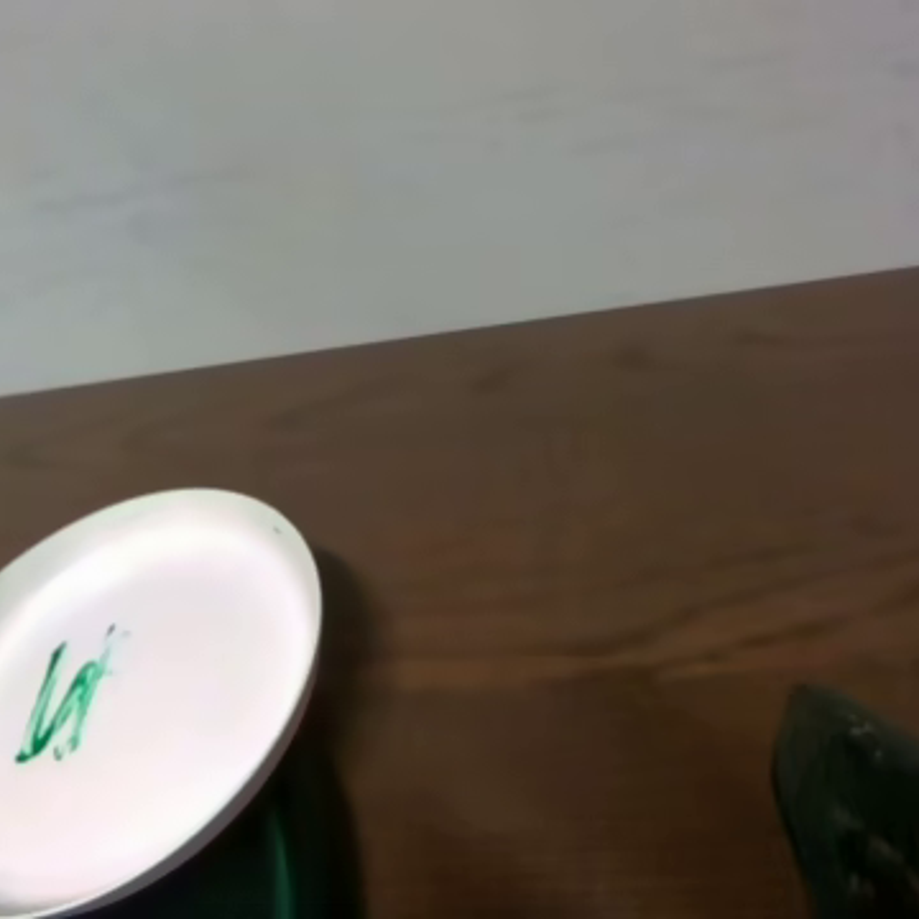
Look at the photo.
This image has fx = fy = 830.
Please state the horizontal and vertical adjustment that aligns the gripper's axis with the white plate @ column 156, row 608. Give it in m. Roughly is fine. In the tool frame, pointing the fingers straight at the white plate @ column 156, row 608 calls for a shift of 0.09 m to the left and 0.14 m down.
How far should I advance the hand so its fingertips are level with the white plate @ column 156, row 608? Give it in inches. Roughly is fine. Along where the gripper points, the separation between its tips and the white plate @ column 156, row 608 is 9 in.
